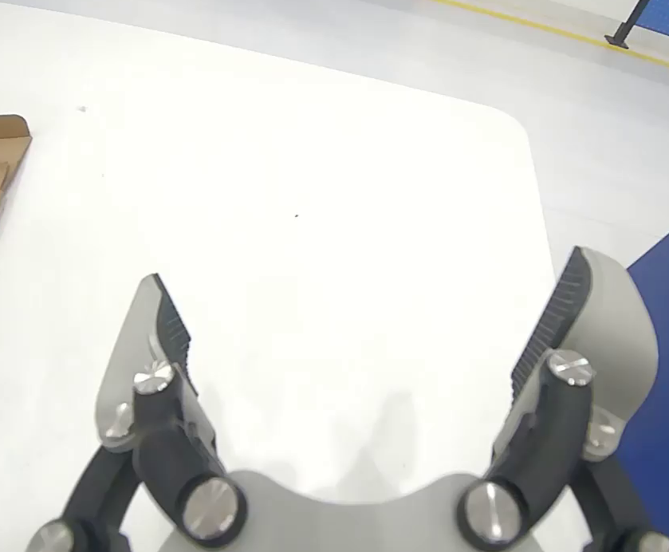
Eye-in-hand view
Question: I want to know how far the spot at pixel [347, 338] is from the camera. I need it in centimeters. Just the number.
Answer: 27.0

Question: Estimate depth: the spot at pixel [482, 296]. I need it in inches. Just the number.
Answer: 12.0

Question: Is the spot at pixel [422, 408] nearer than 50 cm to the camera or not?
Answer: yes

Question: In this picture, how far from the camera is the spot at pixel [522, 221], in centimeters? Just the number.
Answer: 35.8

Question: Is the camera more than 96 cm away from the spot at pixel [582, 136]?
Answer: yes

